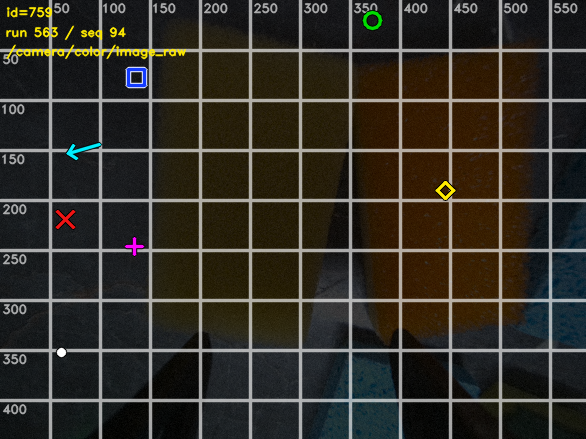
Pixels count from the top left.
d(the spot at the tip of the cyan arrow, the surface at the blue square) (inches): 1.8
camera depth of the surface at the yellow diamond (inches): 3.9
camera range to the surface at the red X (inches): 4.9
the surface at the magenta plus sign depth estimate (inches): 5.0
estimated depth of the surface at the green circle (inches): 4.1
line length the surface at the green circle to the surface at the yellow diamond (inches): 3.0
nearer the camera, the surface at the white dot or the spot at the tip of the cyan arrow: spot at the tip of the cyan arrow
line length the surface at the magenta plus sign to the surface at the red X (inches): 1.4
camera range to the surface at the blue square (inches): 4.3
